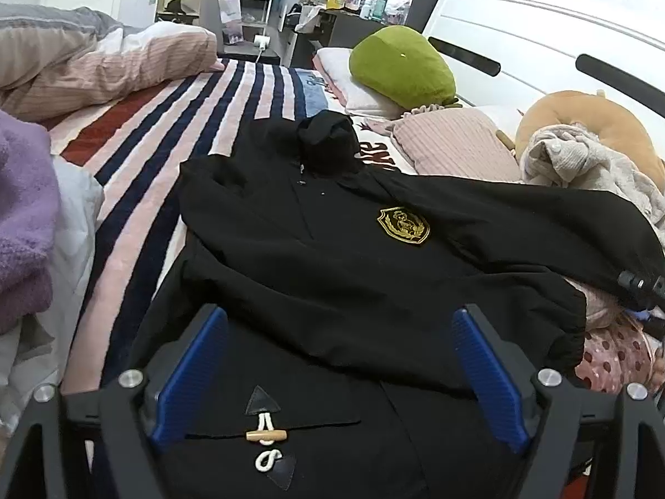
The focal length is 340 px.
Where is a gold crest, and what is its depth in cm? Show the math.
Location: (403, 224)
Edge pixels: (379, 214), (427, 237)
Size in the image = sqrt((427 - 379)**2 + (237 - 214)**2) = 53 px
True size ~ 8.5 cm
Distance = focal length * true size / size in the image = 340 * 8.5 / 53 = 54.5 cm
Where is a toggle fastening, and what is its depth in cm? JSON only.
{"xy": [263, 436], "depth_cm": 21.3}
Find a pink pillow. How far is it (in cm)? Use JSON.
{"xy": [454, 147], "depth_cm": 70.1}
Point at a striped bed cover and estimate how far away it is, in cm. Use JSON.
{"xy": [208, 121], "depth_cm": 71.2}
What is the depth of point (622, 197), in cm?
40.5
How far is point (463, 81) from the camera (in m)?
1.173
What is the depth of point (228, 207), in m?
0.392
